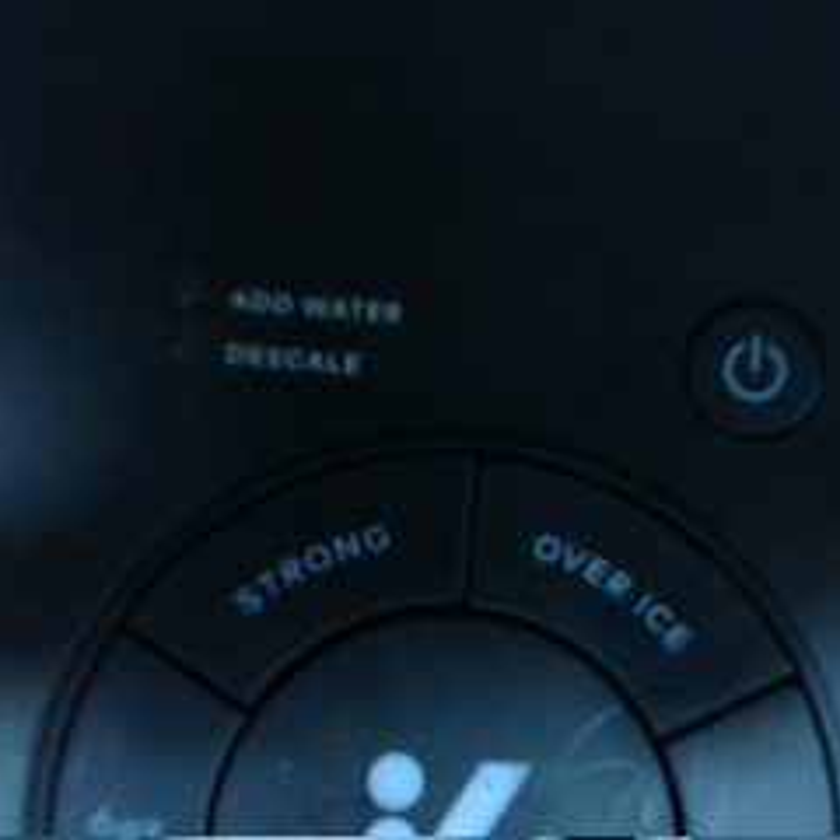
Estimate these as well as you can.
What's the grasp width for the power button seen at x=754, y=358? 1.1 centimetres
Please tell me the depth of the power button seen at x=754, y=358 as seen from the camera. 9.4 centimetres
